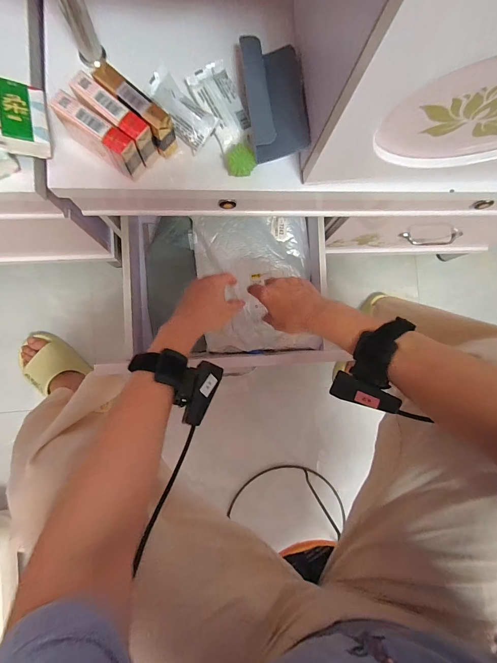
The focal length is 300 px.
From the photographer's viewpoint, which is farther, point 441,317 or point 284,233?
point 284,233

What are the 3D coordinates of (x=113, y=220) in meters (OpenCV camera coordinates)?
(-0.225, -0.184, 0.504)

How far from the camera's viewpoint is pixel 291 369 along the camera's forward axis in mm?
749

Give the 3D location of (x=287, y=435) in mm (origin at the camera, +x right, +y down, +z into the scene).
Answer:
(97, 259, 757)

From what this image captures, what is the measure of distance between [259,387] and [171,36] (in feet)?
2.078

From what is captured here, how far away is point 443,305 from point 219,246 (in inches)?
27.95

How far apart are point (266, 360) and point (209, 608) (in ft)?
1.574

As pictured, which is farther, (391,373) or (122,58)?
(122,58)

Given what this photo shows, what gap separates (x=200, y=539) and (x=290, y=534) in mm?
459

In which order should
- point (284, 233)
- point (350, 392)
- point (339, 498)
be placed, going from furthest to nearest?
point (339, 498), point (284, 233), point (350, 392)

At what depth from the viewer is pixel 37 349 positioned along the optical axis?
658 millimetres

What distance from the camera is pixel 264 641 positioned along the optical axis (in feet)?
1.098

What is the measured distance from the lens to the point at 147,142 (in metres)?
0.325

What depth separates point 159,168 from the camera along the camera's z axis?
0.370 m

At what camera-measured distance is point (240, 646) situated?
320mm

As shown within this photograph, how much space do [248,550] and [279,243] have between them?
49.2 cm

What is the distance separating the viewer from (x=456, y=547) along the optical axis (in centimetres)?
31.9

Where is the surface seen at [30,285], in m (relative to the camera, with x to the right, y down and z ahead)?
(-0.523, -0.110, 0.729)

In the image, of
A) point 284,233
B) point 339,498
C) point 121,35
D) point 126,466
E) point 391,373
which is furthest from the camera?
point 339,498

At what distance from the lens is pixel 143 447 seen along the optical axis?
0.885 ft

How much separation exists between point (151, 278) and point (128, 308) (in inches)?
3.46

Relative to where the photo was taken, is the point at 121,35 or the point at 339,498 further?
the point at 339,498

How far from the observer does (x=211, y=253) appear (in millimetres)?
572
